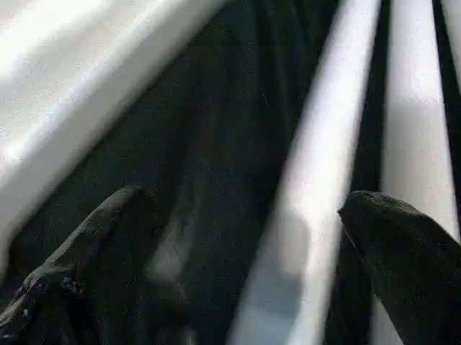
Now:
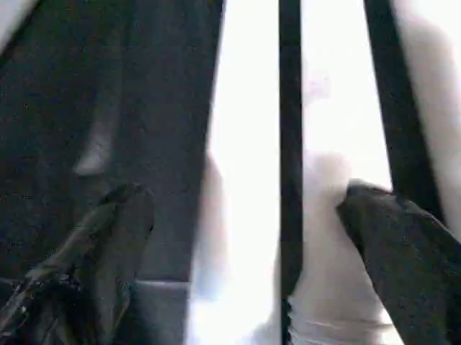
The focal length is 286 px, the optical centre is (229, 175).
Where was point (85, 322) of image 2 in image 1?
on the gripper
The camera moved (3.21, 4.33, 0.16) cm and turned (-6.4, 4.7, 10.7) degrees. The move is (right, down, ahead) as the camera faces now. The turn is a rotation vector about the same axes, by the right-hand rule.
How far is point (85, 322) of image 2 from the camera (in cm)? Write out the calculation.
In image 1: it moves with the camera, so can't triangulate
Estimated depth ~ 5.9 cm
